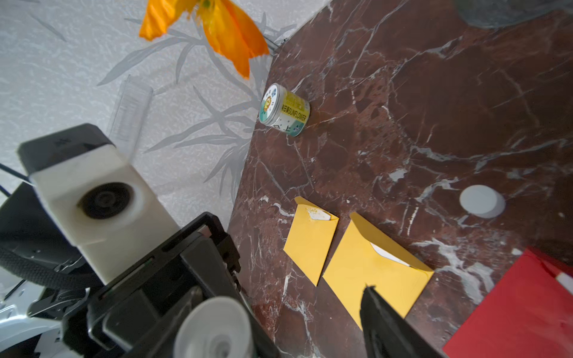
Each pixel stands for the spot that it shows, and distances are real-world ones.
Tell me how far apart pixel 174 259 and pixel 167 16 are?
12.1 cm

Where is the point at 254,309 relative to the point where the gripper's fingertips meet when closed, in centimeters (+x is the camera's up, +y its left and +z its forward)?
(-22.3, 5.9, 36.4)

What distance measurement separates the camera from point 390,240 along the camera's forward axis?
0.237 metres

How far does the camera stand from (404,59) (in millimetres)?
282

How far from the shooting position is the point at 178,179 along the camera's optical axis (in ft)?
2.221

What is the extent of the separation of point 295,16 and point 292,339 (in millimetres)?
752

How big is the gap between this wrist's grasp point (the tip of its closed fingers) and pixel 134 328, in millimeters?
77

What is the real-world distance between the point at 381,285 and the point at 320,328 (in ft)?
0.402

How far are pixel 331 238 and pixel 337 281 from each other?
5.7cm

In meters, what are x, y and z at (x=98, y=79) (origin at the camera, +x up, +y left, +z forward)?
(0.260, 0.499, 0.553)

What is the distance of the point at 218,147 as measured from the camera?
28.57 inches

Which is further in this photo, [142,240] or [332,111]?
[332,111]

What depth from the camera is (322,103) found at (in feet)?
1.366

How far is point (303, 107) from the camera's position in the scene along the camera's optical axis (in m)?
0.437

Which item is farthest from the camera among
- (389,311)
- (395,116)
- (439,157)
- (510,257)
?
(395,116)

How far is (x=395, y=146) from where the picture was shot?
0.265m

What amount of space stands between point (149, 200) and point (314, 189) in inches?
12.04

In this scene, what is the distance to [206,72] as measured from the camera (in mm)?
680

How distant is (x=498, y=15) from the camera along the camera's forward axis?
0.191 m

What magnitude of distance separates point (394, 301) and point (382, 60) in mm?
315

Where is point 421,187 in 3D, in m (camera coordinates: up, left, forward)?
(-0.007, -0.161, 0.228)

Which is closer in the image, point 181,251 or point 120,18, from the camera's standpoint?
point 181,251

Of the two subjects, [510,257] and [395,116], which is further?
[395,116]

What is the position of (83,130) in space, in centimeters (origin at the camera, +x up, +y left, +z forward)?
(2.3, 9.5, 9.8)

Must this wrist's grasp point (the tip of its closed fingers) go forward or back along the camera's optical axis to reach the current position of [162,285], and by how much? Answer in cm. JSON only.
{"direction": "forward", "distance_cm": 3.0}

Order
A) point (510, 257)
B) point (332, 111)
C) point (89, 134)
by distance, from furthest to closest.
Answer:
point (332, 111) > point (510, 257) > point (89, 134)

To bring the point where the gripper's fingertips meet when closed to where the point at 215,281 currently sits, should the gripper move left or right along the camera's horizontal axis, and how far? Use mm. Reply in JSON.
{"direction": "left", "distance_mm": 38}
